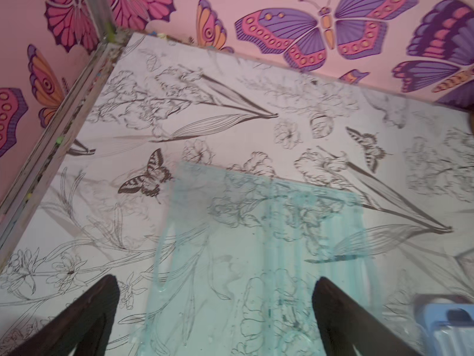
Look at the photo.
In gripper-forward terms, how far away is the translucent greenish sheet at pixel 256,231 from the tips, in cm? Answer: 16.9 centimeters
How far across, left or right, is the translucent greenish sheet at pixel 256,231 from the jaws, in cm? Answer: 6.0 centimeters to the right
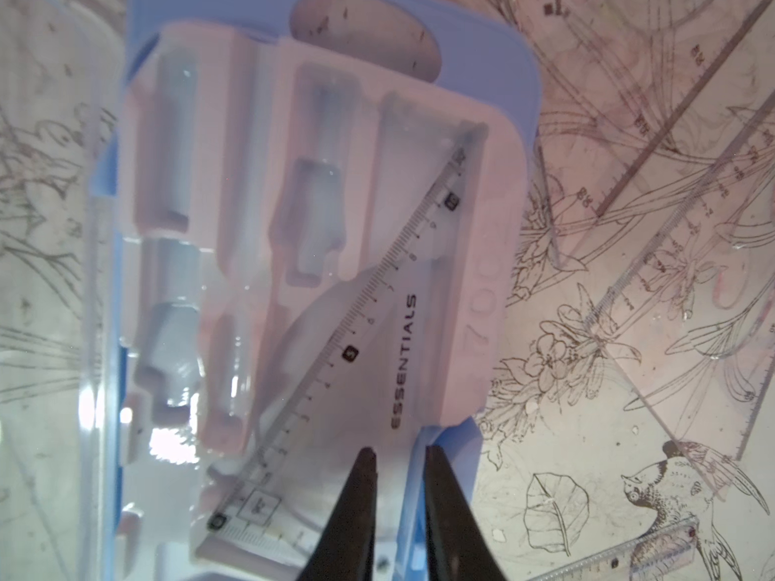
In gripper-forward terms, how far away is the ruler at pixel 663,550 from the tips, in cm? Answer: 3.6 centimeters
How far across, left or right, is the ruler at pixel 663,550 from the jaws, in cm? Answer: 13.7 centimeters to the right
